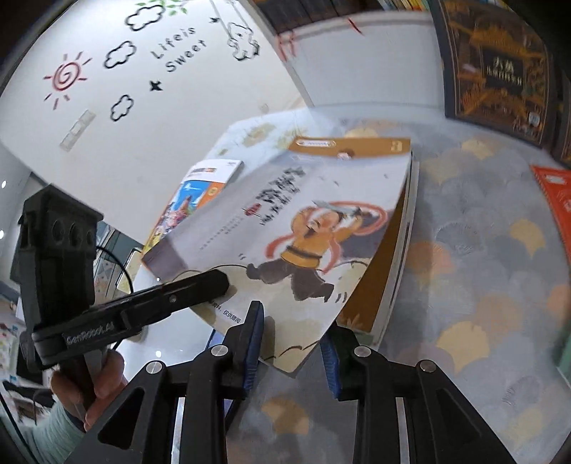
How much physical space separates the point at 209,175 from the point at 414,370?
0.463 m

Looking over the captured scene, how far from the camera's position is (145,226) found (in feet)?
3.855

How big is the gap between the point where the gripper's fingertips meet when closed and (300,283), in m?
0.020

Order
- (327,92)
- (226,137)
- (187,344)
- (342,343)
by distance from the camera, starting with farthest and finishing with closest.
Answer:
(226,137) → (327,92) → (187,344) → (342,343)

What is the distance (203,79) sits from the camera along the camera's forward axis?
1097mm

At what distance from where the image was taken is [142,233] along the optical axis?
1173mm

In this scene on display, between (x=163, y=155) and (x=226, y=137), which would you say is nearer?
(x=226, y=137)

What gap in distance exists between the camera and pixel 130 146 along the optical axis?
926 mm

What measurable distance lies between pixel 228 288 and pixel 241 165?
33.7 cm

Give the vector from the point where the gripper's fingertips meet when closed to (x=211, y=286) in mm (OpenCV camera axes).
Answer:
(-49, -16, 1)

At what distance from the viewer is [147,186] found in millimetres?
1111

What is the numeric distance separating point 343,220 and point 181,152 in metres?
1.452

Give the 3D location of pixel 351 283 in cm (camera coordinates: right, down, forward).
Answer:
(3.5, 1.7, 12.0)

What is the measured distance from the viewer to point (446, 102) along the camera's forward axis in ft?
0.711

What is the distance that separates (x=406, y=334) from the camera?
16.4 centimetres

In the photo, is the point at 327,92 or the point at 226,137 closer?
the point at 327,92

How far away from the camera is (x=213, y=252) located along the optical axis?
0.166 metres

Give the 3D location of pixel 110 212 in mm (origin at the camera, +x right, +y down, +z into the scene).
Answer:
(-1028, -240, 956)

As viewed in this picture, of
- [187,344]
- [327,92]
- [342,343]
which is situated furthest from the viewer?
[327,92]

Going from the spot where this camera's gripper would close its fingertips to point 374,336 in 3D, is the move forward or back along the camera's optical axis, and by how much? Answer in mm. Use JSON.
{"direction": "forward", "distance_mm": 21}

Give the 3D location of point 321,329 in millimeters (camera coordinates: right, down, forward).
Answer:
(17, 39, 109)

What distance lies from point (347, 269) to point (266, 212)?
92mm

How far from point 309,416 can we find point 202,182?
1.464 ft

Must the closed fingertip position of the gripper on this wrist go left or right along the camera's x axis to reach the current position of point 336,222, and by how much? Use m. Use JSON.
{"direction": "right", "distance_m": 0.034}

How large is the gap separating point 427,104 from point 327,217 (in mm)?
338

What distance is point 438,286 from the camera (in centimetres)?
16.6

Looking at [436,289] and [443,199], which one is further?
[443,199]
